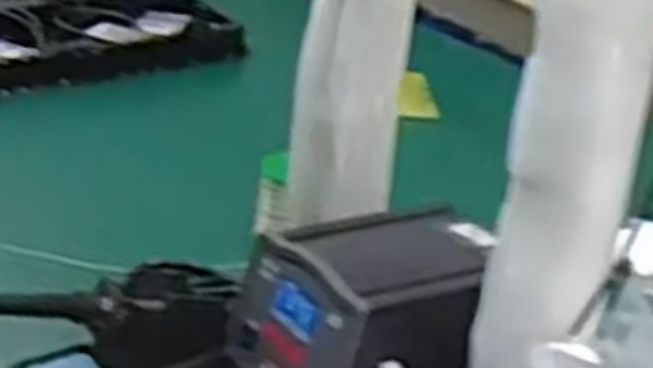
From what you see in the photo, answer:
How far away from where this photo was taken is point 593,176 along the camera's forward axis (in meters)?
0.798

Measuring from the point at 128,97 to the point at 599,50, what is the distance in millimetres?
810

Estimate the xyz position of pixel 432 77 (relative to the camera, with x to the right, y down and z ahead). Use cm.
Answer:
(11.9, -12.1, 151.3)

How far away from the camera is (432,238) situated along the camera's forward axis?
952mm

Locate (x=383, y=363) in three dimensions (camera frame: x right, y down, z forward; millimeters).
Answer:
(36, 116, 865)

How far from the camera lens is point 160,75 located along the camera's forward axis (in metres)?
1.506

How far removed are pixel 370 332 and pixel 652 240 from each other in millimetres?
413

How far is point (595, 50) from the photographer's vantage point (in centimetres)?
77.2

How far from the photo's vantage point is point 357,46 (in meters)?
0.929

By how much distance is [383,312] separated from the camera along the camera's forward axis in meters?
0.864

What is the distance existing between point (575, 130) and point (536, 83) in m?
0.035

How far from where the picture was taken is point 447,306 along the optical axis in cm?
88.0

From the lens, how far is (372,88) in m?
0.951

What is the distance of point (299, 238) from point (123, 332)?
143mm

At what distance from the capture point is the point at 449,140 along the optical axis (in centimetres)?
154.3

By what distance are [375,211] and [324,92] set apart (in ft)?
0.351

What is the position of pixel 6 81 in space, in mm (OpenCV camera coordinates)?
(-354, -113, 1421)
